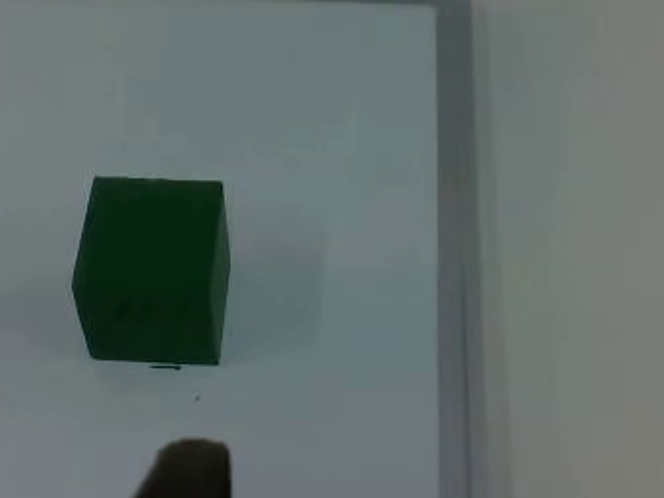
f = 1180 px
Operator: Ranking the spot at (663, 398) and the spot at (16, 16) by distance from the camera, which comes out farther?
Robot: I think the spot at (16, 16).
